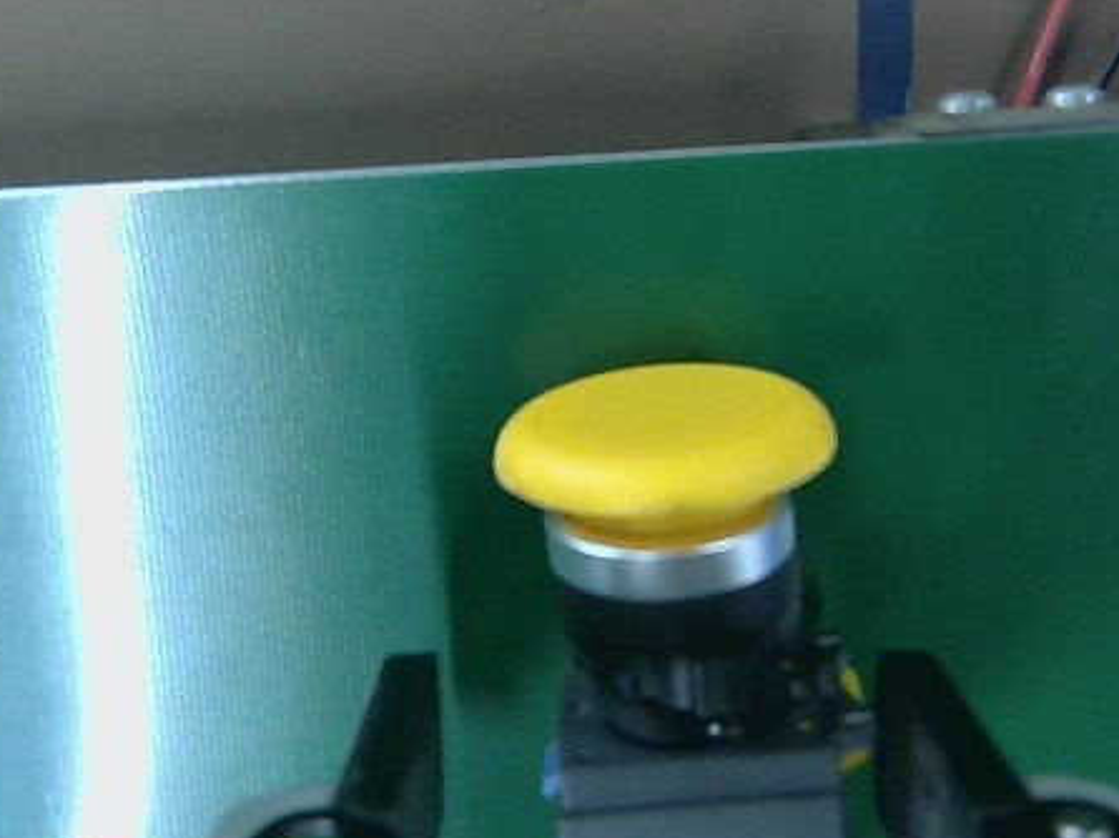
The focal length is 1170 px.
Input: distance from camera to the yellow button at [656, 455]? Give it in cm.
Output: 13.7 centimetres
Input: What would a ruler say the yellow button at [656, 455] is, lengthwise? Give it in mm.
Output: 41 millimetres
